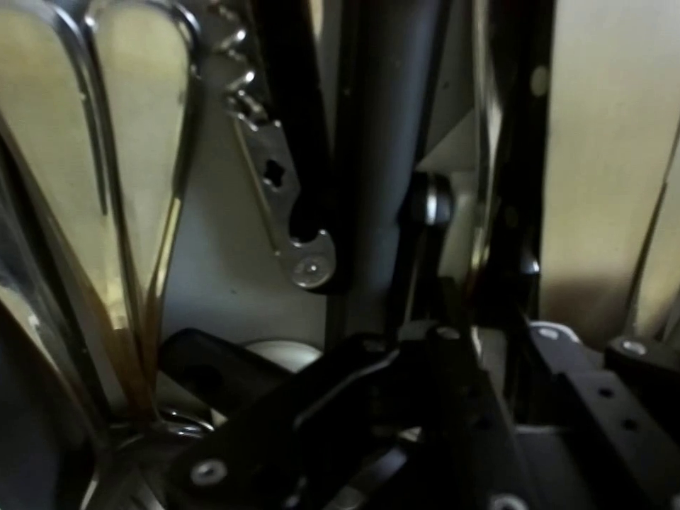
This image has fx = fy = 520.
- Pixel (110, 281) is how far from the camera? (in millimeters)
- 149 millimeters
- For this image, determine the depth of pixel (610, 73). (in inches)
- 4.6 inches
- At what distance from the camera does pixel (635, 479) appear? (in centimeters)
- 7.1 centimeters
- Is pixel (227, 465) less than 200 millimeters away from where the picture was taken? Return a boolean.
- True
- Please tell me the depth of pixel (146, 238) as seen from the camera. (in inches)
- 5.7 inches
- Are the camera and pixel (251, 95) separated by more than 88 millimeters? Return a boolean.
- True
